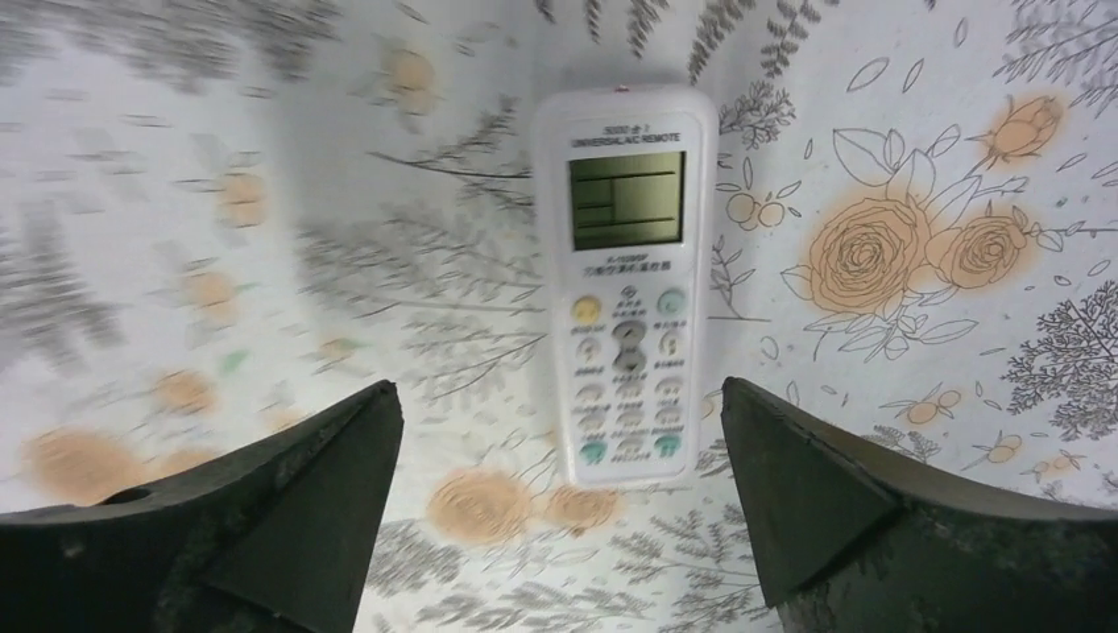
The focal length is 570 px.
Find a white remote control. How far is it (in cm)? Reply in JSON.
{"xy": [622, 139], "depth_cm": 14.8}
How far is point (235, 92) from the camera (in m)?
0.153
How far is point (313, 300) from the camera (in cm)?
18.3
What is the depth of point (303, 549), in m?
0.095
